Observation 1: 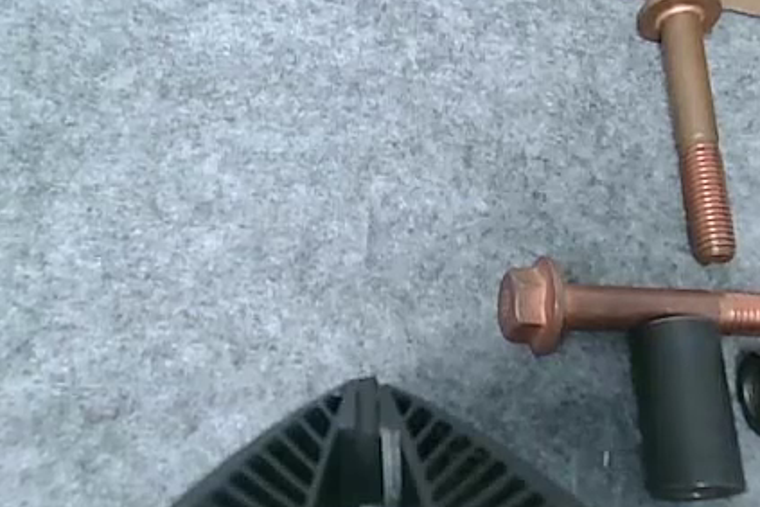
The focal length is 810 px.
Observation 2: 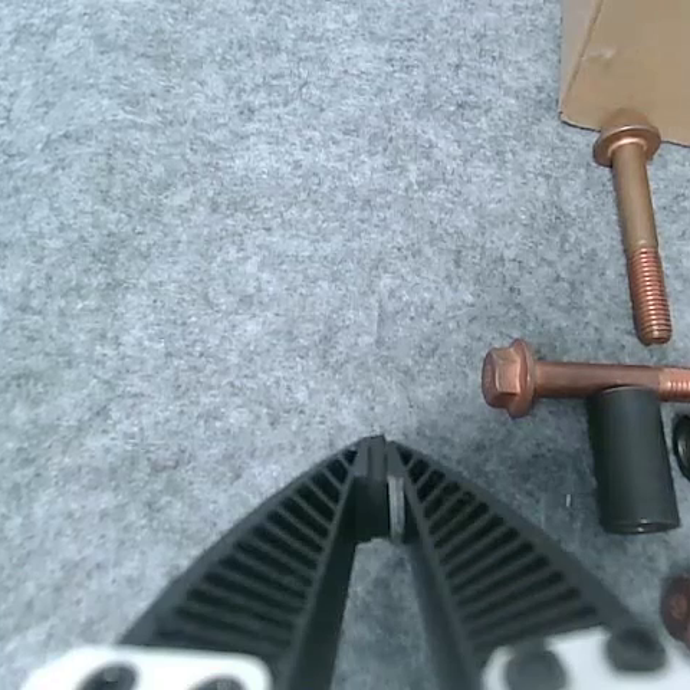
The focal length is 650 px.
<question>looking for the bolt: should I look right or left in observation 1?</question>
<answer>right</answer>
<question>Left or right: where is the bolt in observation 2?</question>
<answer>right</answer>
